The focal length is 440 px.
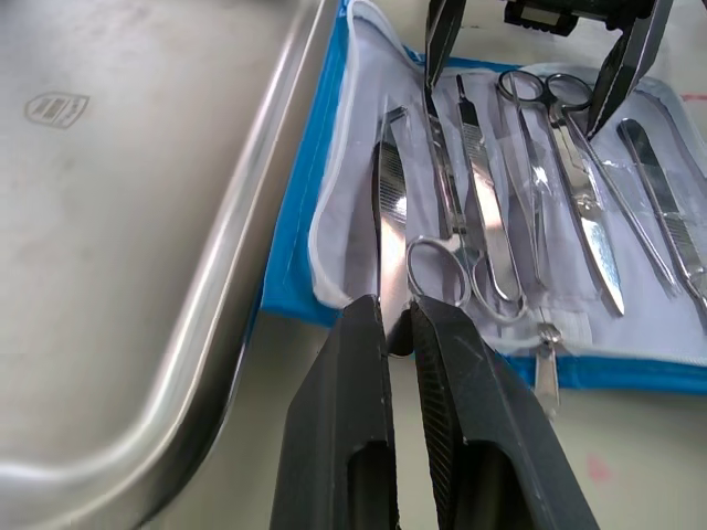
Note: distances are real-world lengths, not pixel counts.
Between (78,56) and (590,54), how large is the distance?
0.270 m

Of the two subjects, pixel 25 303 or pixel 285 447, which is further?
pixel 25 303

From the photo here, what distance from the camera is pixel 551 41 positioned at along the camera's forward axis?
0.792 ft

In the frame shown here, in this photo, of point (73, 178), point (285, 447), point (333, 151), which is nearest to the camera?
point (285, 447)

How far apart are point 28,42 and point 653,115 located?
1.030ft

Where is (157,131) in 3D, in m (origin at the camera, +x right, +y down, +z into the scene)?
(-0.087, -0.058, 0.187)

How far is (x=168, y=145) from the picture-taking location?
0.601ft

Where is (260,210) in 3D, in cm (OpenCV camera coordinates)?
(-3.4, -1.9, 15.4)

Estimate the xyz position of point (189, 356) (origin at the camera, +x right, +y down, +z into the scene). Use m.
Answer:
(-0.048, 0.027, 0.124)

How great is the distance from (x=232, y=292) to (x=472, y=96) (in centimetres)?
14.7

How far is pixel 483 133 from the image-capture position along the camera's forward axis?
0.190 m

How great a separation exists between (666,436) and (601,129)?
0.443 ft

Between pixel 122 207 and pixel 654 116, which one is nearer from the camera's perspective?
pixel 122 207

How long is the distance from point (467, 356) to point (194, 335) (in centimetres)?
8.8

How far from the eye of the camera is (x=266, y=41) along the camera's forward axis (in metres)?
0.223

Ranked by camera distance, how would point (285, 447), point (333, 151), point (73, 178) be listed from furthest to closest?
1. point (73, 178)
2. point (333, 151)
3. point (285, 447)

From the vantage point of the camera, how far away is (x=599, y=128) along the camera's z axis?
0.187m

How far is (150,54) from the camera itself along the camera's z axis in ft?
0.707

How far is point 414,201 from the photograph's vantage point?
15.3cm

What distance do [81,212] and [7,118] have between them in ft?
0.235

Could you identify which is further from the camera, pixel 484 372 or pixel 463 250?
pixel 463 250

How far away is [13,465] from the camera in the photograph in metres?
0.110

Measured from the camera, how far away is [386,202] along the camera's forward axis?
12.7cm
